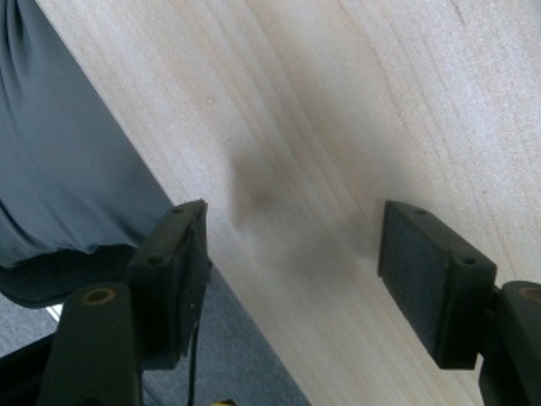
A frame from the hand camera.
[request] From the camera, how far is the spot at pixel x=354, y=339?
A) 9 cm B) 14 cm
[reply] B
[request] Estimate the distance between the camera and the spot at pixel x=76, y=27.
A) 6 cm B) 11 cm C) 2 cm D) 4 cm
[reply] B
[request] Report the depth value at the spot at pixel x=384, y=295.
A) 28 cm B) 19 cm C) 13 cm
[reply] C
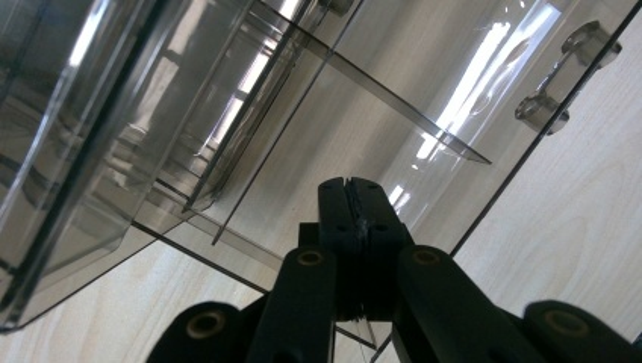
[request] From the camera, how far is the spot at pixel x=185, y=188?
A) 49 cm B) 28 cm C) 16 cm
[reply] C
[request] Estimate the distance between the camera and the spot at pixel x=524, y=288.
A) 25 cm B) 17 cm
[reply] B
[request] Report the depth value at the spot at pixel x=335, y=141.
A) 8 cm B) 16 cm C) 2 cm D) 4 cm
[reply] B
